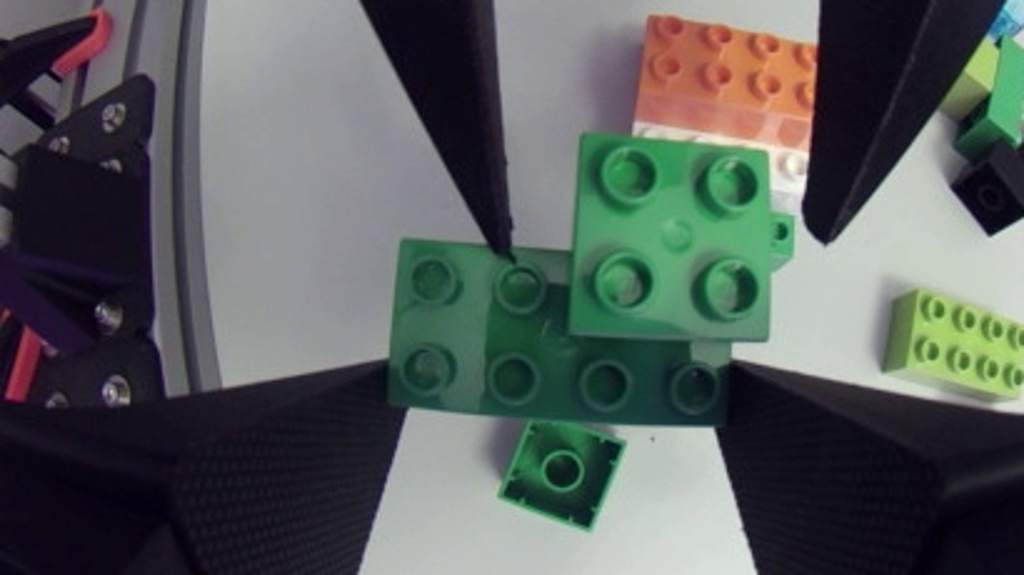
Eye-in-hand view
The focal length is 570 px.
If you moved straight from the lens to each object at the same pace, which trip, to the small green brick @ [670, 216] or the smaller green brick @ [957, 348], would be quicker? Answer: the small green brick
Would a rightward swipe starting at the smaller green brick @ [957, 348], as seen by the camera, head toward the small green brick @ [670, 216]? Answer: no
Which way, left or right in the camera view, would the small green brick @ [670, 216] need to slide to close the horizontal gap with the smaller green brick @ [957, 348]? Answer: right
